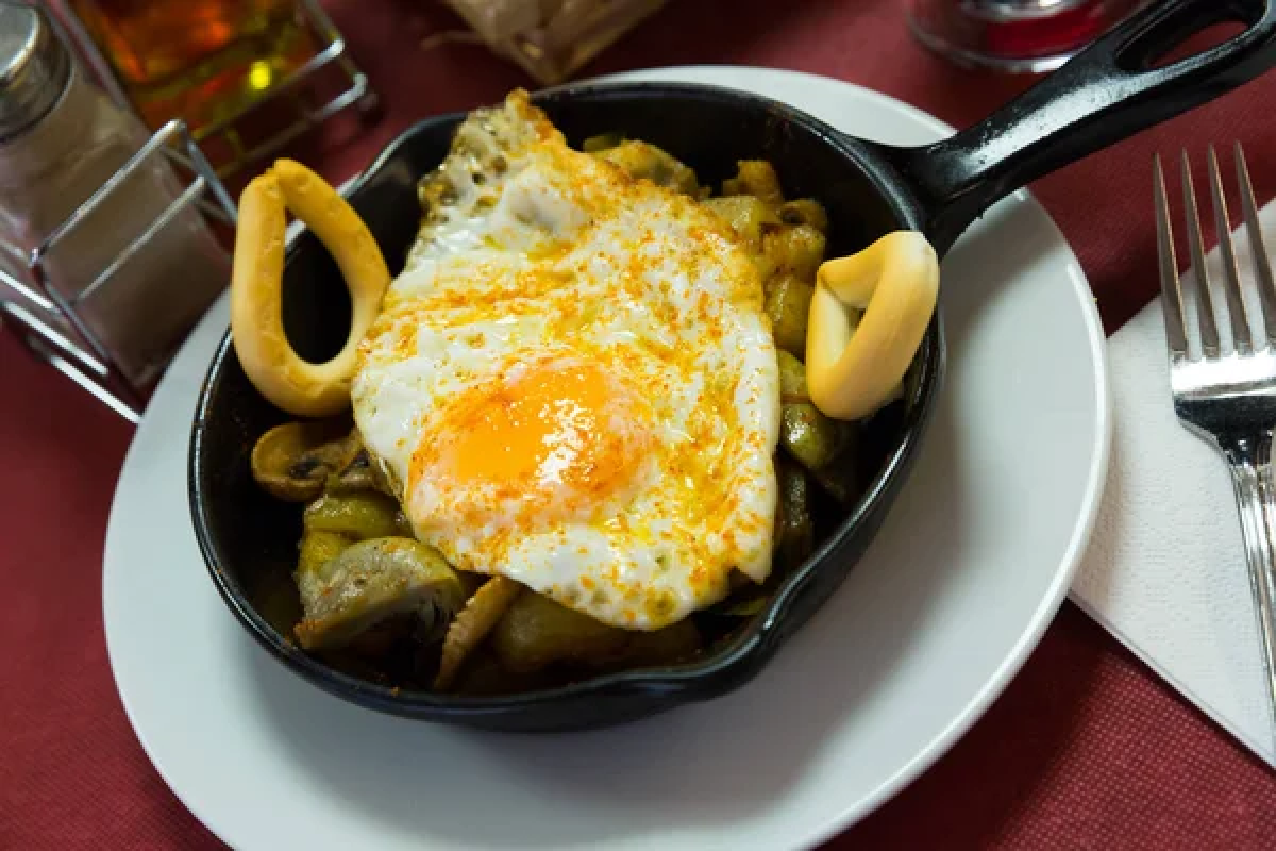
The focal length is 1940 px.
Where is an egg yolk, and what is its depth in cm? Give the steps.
Pixel: (536, 443)
Edge pixels: (413, 471), (645, 418)
Size in the image = √((645 − 413)² + (471 − 418)²) = 238 px
Actual size ≈ 5.0 cm
Distance from the camera = focal length × actual size ÷ size in the image = 1940 × 5.0 ÷ 238 = 40.8 cm
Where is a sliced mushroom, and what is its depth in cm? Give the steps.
Pixel: (375, 592)
Edge pixels: (303, 605), (458, 577)
Size in the image = √((458 − 303)² + (605 − 577)²) = 158 px
Actual size ≈ 3.2 cm
Distance from the camera = focal length × actual size ÷ size in the image = 1940 × 3.2 ÷ 158 = 39.3 cm
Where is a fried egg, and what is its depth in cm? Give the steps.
Pixel: (577, 381)
Edge pixels: (466, 122), (675, 620)
Size in the image = √((675 − 466)² + (620 − 122)²) = 540 px
Actual size ≈ 11.6 cm
Distance from the camera = focal length × actual size ÷ size in the image = 1940 × 11.6 ÷ 540 = 41.7 cm
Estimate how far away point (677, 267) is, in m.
0.43
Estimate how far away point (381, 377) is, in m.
0.43
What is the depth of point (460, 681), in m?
0.40
